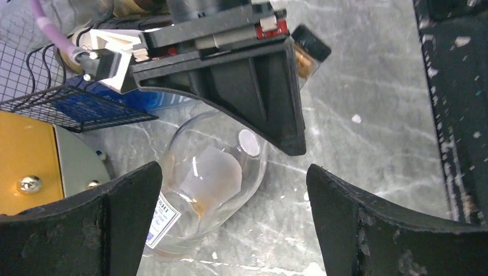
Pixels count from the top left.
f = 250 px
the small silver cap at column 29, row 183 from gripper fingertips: 272 millimeters
